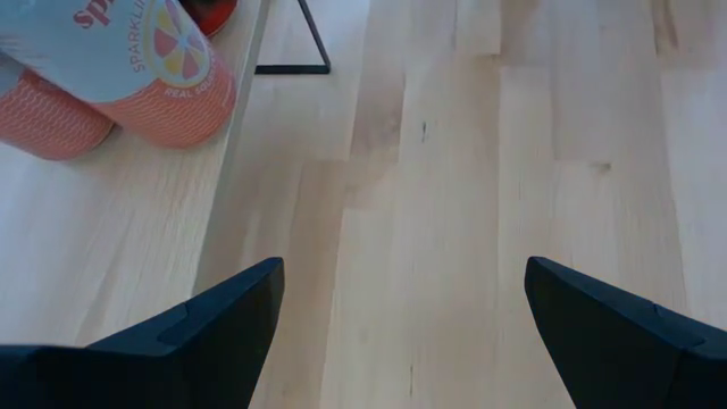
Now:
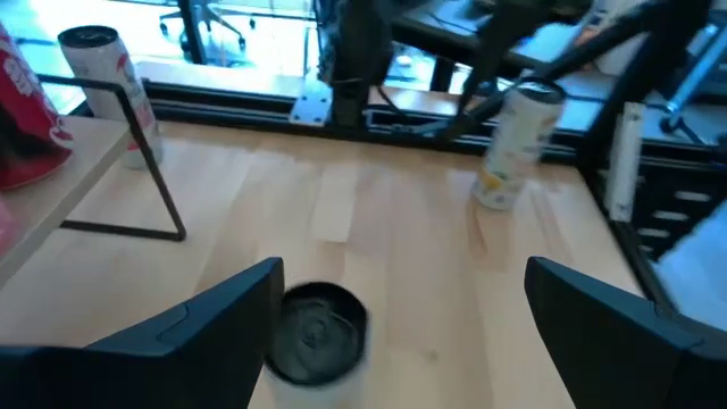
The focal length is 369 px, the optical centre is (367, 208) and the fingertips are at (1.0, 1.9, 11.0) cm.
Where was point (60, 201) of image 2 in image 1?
[249, 48]
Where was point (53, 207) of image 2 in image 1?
[246, 56]
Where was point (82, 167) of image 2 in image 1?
[251, 6]
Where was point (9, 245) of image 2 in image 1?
[232, 104]
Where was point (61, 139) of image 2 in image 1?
out of view
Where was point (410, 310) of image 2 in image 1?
[578, 123]
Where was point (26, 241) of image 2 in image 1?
[241, 92]
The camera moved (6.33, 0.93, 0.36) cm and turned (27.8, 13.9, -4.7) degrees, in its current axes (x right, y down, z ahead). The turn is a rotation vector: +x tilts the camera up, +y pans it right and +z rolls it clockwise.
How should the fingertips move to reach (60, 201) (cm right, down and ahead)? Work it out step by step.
In image 1: (249, 48)
Lens distortion: small
Without the rotation = (249, 48) rotated by (-27.8, -13.9, 4.7) degrees = (162, 218)
Disparity in x = 162 - 60 = 102 px
Pixels from centre = 162 - 367 = -205 px
Depth = (focal length * move right - pixels from centre * move ahead) / disparity = (369 * 6.33 - (-205) * 0.36) / 102 = (2335.77 - (-73.8)) / 102 = 2409.57 / 102 = 23.6 cm
Right of the camera: about -19.9 cm
Down from the camera: about -0.4 cm
From the fingertips = (right, down, depth) - fingertips = (-19.9, -0.4, 23.6) - (1.0, 1.9, 11.0) = (-20.9, -2.3, 12.6) cm
Is that point where the fingertips would close? no
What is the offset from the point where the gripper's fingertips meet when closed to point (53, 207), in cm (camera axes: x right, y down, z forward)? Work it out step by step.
In image 1: (246, 56)
Lens distortion: small
Without the rotation = (246, 56) rotated by (-27.8, -13.9, 4.7) degrees = (157, 224)
Disparity in x = 157 - 53 = 104 px
Pixels from centre = 157 - 367 = -210 px
Depth = (focal length * move right - pixels from centre * move ahead) / disparity = (369 * 6.33 - (-210) * 0.36) / 104 = (2335.77 - (-75.6)) / 104 = 2411.37 / 104 = 23.2 cm
Right of the camera: about -20.0 cm
Down from the camera: about 0.0 cm
From the fingertips = (right, down, depth) - fingertips = (-20.0, 0.0, 23.2) - (1.0, 1.9, 11.0) = (-21.0, -1.9, 12.2) cm
Is that point where the fingertips would close? no
